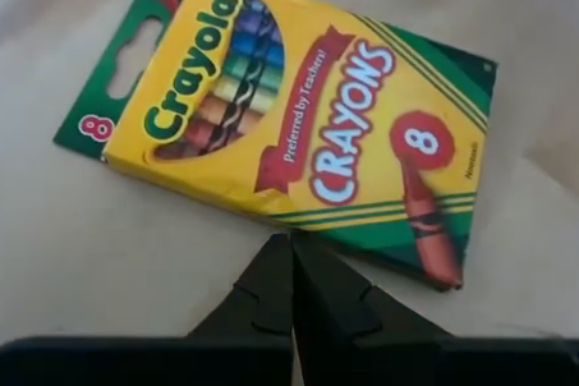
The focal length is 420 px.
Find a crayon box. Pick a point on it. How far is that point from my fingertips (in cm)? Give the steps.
Where the fingertips would meet: at (291, 249), depth: about 11.0 cm
Crayon box: at (302, 114), depth: about 11.0 cm
Forward = object depth - fingertip depth = 11.0 - 11.0 = 0.0 cm
Right of the fingertips: about 0.3 cm
Down from the fingertips: about -3.6 cm
Straight-line distance = sqrt(forward^2 + right^2 + down^2) = sqrt(0.0^2 + 0.3^2 + (-3.6)^2) = 3.6 cm
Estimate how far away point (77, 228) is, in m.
0.10
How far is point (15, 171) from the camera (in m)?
0.11
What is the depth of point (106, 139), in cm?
11.2
